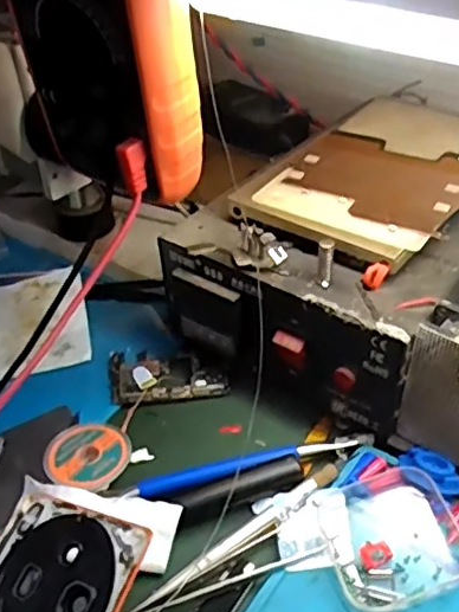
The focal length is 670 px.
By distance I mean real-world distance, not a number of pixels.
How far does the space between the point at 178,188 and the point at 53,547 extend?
175mm

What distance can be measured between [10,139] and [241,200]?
0.164m

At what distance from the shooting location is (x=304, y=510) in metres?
0.337

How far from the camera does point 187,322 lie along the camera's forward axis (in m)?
0.418

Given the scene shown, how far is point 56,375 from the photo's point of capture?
0.435 m

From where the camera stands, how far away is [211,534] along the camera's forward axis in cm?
33.3

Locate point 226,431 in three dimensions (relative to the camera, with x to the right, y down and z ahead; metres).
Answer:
(-0.001, 0.076, 0.398)

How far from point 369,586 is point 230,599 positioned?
0.218ft

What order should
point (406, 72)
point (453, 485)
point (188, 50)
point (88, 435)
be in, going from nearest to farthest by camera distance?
point (188, 50), point (453, 485), point (88, 435), point (406, 72)

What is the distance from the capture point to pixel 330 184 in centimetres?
41.1

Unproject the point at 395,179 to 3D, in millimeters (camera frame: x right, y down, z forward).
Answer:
(102, -76, 407)

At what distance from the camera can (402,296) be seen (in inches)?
13.80

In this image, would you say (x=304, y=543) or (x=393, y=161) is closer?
(x=304, y=543)

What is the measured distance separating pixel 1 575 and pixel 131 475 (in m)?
0.115

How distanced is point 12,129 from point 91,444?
21.4cm

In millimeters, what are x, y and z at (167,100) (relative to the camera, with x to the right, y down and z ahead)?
(-27, -90, 305)

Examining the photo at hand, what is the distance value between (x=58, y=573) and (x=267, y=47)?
52.8 cm

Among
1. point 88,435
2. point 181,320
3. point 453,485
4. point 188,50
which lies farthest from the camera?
point 181,320

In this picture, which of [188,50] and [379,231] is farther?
[379,231]

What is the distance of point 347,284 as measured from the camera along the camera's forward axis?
36.0 cm

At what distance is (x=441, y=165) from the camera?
0.417 meters

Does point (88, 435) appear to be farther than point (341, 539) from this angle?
Yes

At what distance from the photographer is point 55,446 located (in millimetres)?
369
